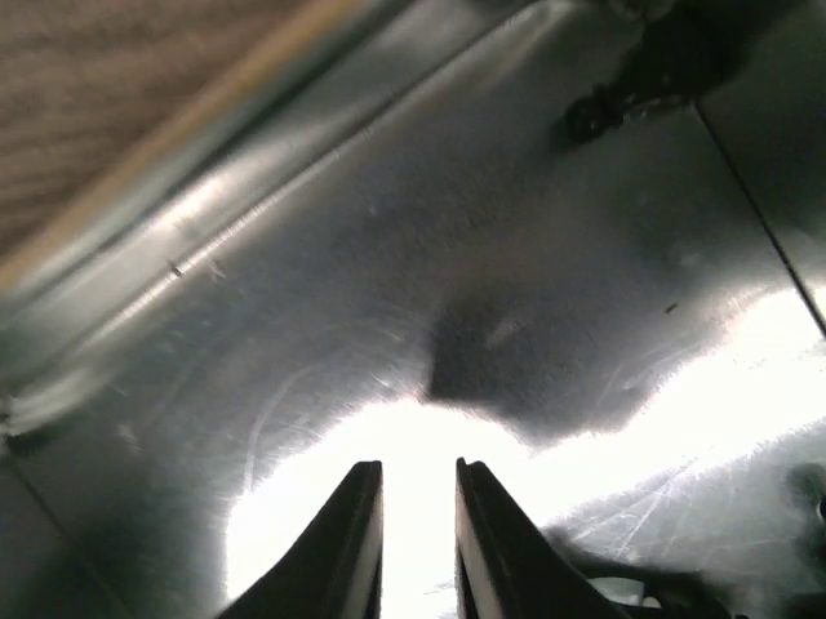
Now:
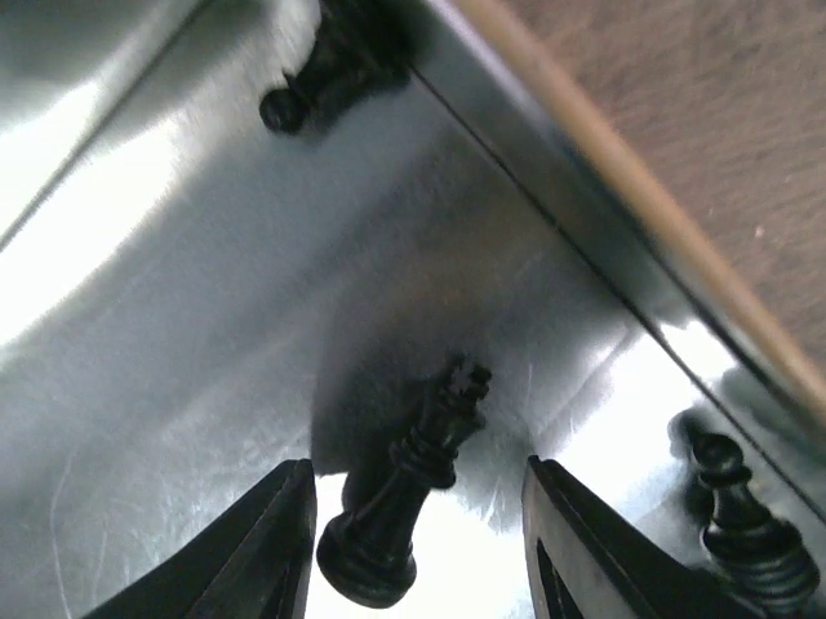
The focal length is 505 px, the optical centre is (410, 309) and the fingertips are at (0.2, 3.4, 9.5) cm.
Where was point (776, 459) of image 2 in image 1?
out of view
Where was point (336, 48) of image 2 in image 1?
[669, 73]
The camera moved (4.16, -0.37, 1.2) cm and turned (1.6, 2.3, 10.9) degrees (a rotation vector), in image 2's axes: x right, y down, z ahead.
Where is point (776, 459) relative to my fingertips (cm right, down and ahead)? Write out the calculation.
In image 1: out of view, so can't triangulate
Depth by eye ≈ 9.5 cm
Right of the camera = (x - centre x) · depth / focal length = (776 - 410) · 9.5 / 505 = 6.9 cm
Down from the camera = (y - centre y) · depth / focal length = (459 - 309) · 9.5 / 505 = 2.8 cm
Offset = (right, down, depth) - fingertips = (6.9, 2.8, 9.5) - (0.2, 3.4, 9.5) = (6.7, -0.6, 0.0) cm
Is that point where the fingertips would close? no
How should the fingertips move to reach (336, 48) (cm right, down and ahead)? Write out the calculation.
In image 1: (669, 73)
Lens distortion: small
Without the rotation = (669, 73) rotated by (-1.6, -2.3, -10.9) degrees = (595, 53)
Shift in x = 595 - 336 = 259 px
Pixels from centre = 595 - 410 = 185 px
Depth = (focal length · move right - pixels from centre · move ahead) / shift = (505 · 4.16 - 185 · 1.2) / 259 = (2100.8 - 222) / 259 = 1878.8 / 259 = 7.3 cm
Right of the camera = (x - centre x) · depth / focal length = (336 - 410) · 7.3 / 505 = -1.1 cm
Down from the camera = (y - centre y) · depth / focal length = (48 - 309) · 7.3 / 505 = -3.8 cm
Offset = (right, down, depth) - fingertips = (-1.1, -3.8, 7.3) - (0.2, 3.4, 9.5) = (-1.3, -7.2, -2.2) cm
Is that point where the fingertips would close? no
